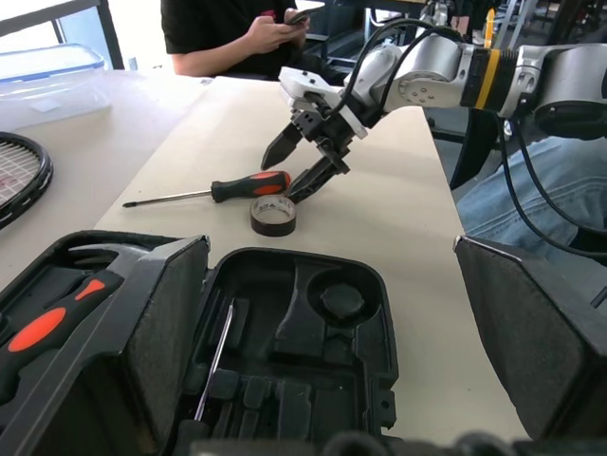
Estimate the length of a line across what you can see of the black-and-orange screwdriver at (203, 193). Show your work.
Physical size ≈ 18.5 cm
Endpoints: (125, 207), (290, 179)
Size in pixels = √((290 − 125)² + (207 − 179)²) = 167 px
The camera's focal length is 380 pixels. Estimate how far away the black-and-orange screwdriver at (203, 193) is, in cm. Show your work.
Distance = focal length × physical size / size in pixels = 380 × 18.5 / 167 = 42.1 cm
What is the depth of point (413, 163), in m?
0.507
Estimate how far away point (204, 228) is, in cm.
39.1
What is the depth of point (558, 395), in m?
0.064
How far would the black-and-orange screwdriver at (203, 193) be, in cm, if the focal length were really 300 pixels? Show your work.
Distance = focal length × physical size / size in pixels = 300 × 18.5 / 167 = 33.2 cm
